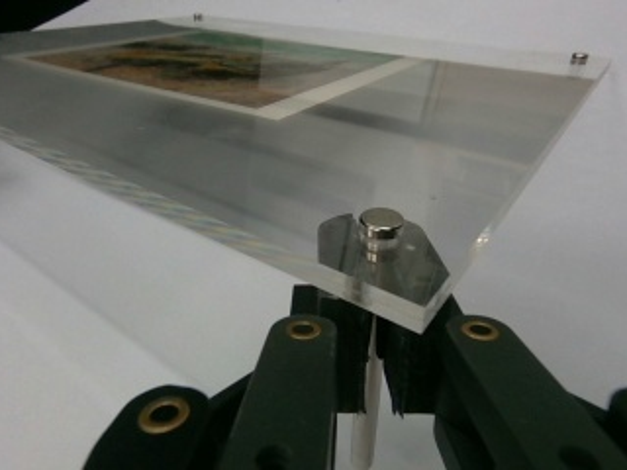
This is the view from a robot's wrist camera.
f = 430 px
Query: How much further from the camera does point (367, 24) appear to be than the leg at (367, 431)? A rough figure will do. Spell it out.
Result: Twenty-four centimetres
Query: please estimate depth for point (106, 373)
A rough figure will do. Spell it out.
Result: Sixteen centimetres
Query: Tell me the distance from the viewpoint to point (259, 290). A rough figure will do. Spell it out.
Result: Seventeen centimetres
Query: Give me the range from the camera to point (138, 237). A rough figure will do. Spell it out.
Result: Twenty centimetres
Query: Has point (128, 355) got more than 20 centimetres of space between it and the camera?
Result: No
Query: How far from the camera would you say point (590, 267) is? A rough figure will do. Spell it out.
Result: Fifteen centimetres
